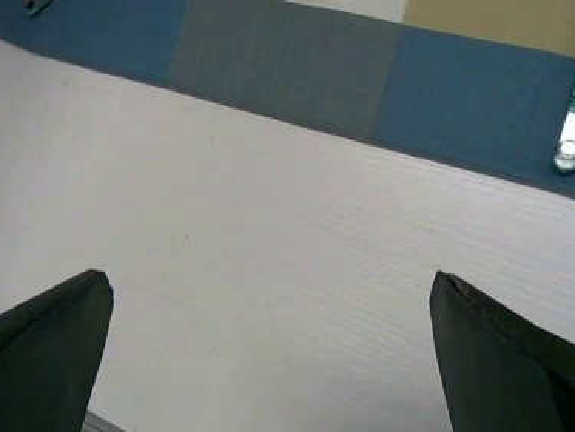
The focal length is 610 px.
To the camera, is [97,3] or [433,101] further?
[97,3]

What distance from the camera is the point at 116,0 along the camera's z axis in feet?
1.307

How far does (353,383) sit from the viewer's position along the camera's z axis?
1.084 feet

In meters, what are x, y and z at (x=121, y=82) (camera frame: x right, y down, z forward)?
(-0.110, -0.088, 0.398)

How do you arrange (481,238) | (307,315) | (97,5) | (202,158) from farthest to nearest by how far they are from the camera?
(97,5), (202,158), (307,315), (481,238)

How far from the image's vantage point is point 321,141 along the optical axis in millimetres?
343

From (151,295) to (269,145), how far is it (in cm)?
12.2

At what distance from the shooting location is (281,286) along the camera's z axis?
0.349 m

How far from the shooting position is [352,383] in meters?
0.331

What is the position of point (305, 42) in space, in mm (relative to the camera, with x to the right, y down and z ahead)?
(11, -99, 345)

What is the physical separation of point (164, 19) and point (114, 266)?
0.530 ft

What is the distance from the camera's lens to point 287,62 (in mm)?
350

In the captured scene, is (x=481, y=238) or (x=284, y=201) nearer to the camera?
(x=481, y=238)

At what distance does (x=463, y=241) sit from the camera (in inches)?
12.21

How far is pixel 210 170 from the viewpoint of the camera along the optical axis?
1.213 feet

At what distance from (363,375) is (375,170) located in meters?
0.112

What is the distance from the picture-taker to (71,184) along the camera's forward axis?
1.350 ft

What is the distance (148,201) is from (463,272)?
0.651ft

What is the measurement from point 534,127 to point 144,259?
0.243m

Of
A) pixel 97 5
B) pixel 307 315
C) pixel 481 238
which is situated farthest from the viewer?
pixel 97 5

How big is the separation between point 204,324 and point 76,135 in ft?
0.521

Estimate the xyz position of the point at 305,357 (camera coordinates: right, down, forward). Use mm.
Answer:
(11, 80, 341)

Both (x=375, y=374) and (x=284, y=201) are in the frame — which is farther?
(x=284, y=201)
